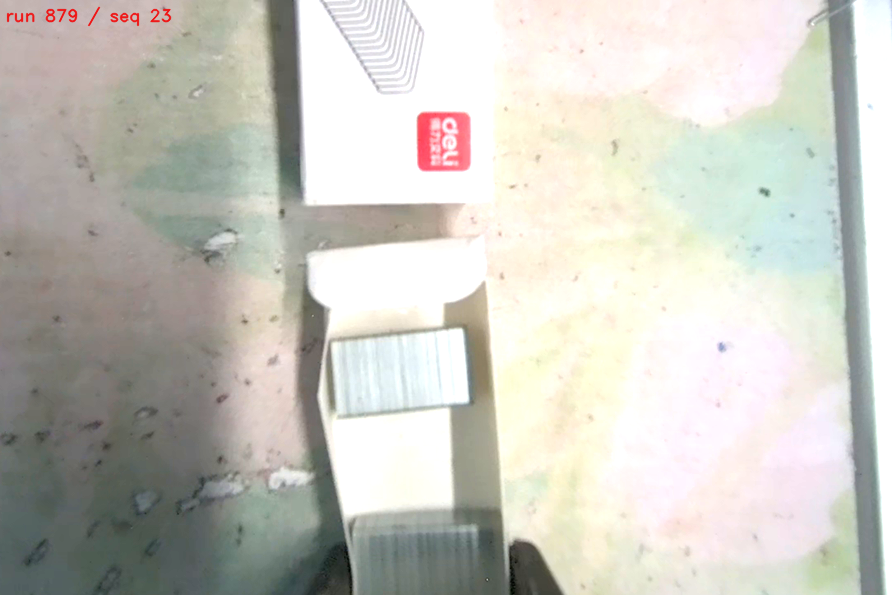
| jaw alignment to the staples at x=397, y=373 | Left: 0.4 cm and up: 3.3 cm |
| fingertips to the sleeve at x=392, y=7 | 8.7 cm |
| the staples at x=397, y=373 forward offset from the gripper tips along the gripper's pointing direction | 0.7 cm |
